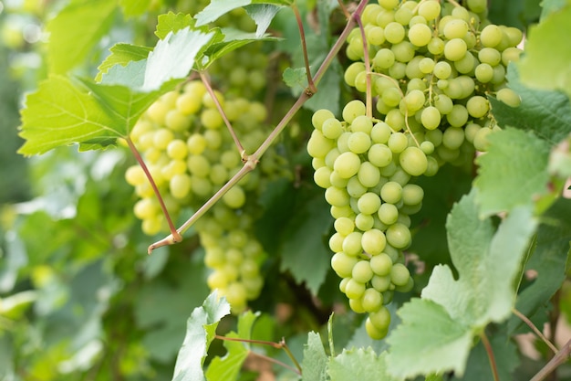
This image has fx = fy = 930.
Query: Give me a length estimate for the large grape cluster @ (203, 171).
Result: 21.3 cm.
Query: Figure out the length of the bunch of green grapes @ (368, 205).
Result: 16.0 cm.
Query: Determine the length of the grape vine leaf @ (461, 295).
Result: 11.4 cm.
